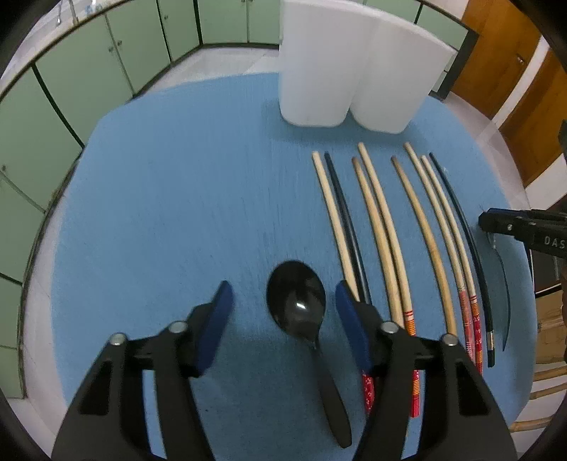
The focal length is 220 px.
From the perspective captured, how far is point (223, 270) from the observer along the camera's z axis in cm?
13.8

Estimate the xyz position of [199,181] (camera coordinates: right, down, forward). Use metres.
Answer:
(-0.068, -0.041, 0.163)

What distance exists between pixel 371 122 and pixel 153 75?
1612 millimetres

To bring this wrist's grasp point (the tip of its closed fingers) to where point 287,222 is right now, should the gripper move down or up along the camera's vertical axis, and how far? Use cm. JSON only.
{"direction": "up", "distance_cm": 4.2}

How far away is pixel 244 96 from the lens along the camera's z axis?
0.209 metres

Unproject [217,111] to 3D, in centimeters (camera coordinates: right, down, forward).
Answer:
(-7.1, -12.9, 19.8)

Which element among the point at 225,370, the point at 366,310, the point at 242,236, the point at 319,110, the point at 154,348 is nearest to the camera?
the point at 154,348

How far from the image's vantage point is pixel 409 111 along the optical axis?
164 mm

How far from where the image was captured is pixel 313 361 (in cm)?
11.7

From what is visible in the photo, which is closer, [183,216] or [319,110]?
[183,216]

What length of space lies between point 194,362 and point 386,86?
23.2 cm

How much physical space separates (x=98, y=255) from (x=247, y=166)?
0.151 metres

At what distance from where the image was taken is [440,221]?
6.34 inches

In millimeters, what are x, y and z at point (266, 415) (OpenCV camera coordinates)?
(-12, 115, 103)

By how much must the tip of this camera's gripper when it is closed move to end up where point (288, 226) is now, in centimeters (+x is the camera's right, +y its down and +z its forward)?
(0.3, -4.0, 2.2)

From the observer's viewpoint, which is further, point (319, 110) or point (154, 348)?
point (319, 110)

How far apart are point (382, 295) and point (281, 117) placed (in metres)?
0.183

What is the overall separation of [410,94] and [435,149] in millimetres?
92

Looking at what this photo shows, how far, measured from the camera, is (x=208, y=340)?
3.07 inches

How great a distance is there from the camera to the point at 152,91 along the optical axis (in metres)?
1.017

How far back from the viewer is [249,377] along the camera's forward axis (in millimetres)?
113

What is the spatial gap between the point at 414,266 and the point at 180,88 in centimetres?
33.1

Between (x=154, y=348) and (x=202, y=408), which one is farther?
(x=202, y=408)

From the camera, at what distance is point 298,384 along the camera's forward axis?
0.368 ft

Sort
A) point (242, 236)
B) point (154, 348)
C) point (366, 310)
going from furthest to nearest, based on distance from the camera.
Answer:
1. point (242, 236)
2. point (366, 310)
3. point (154, 348)

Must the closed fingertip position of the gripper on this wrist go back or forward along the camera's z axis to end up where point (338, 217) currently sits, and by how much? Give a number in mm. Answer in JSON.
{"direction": "forward", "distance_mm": 26}

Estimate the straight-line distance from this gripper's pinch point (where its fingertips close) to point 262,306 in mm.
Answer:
18
